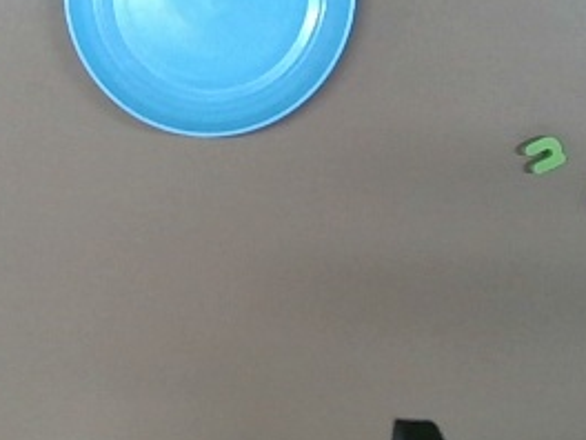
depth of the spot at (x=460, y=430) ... 0.69 m
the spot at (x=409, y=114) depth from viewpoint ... 0.63 m
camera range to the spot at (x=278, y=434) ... 0.67 m
